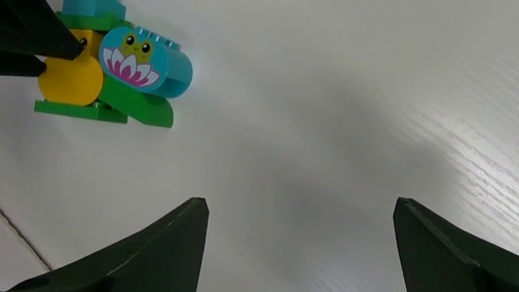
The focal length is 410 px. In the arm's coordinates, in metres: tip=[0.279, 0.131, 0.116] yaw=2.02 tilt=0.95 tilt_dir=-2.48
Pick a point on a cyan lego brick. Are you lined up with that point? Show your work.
Cyan lego brick: at (84, 2)
Where the gripper would land if lowered straight down: (356, 192)
Gap right in the image ≈ -0.199 m
Gap up in the image ≈ 0.144 m
Image right, in the arm's axes = (cos(yaw), sin(yaw)) = (cos(2.02), sin(2.02)) = (-0.434, 0.901)
Image up, in the arm's axes = (-sin(yaw), cos(yaw)) = (-0.901, -0.434)
Move = gap right · image right + gap up · image up = -0.199 · (-0.434, 0.901) + 0.144 · (-0.901, -0.434) = (-0.043, -0.242) m
New position = tip + move = (0.279, 0.131) + (-0.043, -0.242) = (0.236, -0.111) m
Length of the move = √((-0.043)² + (-0.242)²) = 0.246 m
Lined up (within 0.02 m)? 0.246 ≥ 0.02, so no
